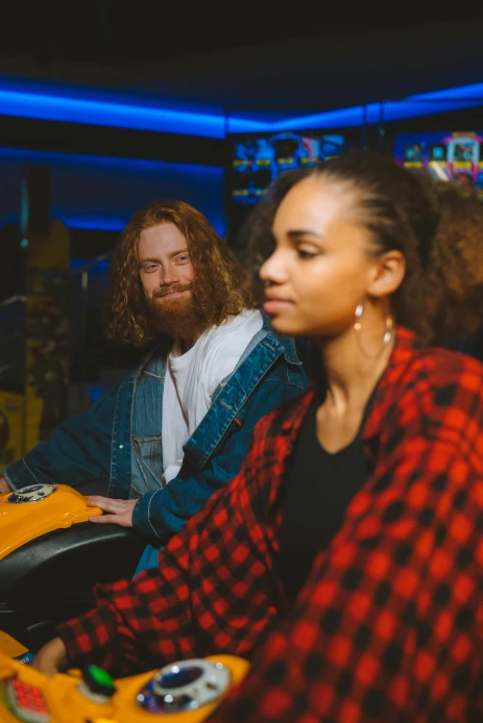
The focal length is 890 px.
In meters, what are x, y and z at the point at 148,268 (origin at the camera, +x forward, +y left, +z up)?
(2.01, 0.21, 0.21)

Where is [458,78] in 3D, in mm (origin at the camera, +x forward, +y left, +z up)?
(6571, -1591, 2077)

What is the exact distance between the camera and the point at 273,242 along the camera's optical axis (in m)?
1.27

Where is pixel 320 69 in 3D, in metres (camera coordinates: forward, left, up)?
(6.29, -0.56, 2.05)

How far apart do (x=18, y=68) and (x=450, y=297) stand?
19.8 ft

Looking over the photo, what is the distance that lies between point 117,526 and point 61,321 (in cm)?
330

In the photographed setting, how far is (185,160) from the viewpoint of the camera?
8708 millimetres

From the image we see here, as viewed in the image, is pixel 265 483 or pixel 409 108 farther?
pixel 409 108

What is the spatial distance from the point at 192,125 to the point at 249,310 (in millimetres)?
7104

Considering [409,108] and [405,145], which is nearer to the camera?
[405,145]

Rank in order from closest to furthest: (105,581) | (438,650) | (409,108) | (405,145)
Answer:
(438,650) → (105,581) → (405,145) → (409,108)

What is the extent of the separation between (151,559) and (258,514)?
595mm

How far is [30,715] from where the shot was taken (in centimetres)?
98

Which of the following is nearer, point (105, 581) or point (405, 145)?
point (105, 581)

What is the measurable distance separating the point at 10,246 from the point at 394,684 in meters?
6.90

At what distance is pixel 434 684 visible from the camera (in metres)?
0.82

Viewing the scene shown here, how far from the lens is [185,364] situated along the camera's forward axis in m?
1.99

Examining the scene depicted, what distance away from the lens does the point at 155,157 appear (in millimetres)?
8466

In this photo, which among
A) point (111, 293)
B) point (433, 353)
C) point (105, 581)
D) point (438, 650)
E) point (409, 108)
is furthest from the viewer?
point (409, 108)

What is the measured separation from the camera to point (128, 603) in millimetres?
1262

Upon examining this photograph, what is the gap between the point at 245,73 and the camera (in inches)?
254

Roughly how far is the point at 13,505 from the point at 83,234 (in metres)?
6.97

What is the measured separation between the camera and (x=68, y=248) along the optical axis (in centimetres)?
506
